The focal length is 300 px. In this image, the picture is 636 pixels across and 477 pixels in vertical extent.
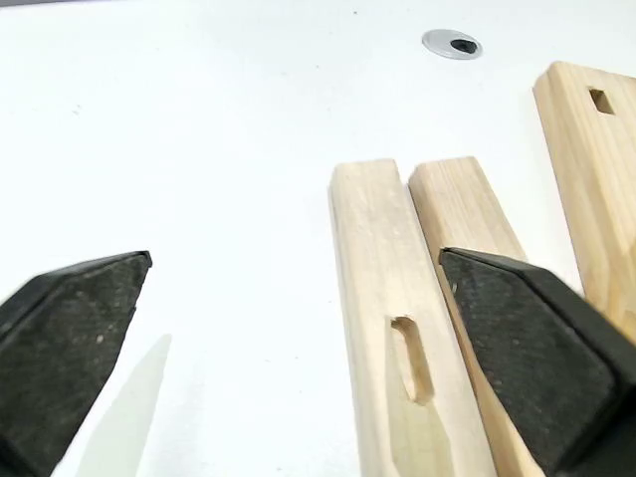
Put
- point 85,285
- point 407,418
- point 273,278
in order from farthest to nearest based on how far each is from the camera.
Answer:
point 273,278, point 407,418, point 85,285

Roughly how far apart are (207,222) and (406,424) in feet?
0.448

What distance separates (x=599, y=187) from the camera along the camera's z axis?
0.547 ft

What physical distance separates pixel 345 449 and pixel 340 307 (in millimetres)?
57

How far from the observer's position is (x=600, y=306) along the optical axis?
0.147m

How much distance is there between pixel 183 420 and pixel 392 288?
9.8 cm

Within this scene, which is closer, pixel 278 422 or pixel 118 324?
pixel 118 324

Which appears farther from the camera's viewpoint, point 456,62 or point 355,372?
point 456,62

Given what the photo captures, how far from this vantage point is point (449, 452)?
0.315ft

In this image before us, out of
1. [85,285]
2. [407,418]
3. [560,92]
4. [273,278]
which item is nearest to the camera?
[85,285]

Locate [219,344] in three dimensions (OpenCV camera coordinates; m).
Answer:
(-0.043, 0.046, 0.130)

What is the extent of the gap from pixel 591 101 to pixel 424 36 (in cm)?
17.5

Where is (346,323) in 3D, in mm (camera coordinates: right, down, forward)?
(13, 38, 135)

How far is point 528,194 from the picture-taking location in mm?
199

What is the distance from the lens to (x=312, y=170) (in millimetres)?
201

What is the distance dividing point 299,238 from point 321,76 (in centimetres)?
17.5

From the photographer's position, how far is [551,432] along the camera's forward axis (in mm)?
56

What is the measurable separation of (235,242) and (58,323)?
0.336 feet

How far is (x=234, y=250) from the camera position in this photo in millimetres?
160

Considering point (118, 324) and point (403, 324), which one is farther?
point (403, 324)

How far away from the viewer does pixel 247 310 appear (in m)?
0.140

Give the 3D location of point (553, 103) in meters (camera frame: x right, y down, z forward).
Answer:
(0.174, -0.099, 0.227)

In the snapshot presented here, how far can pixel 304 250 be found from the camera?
0.531 feet
